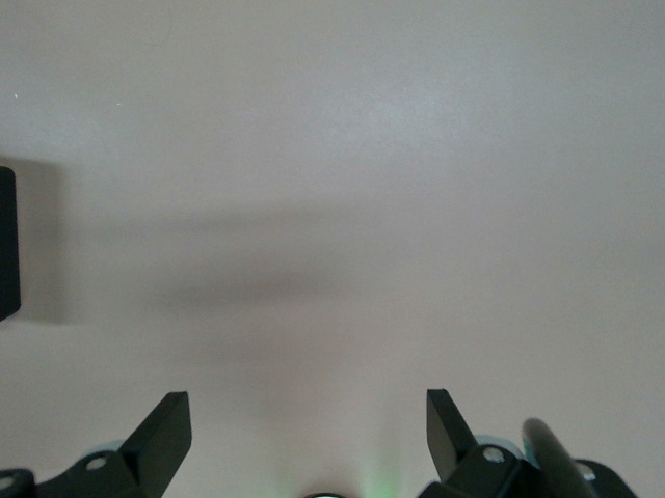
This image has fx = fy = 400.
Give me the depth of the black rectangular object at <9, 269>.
0.588 m
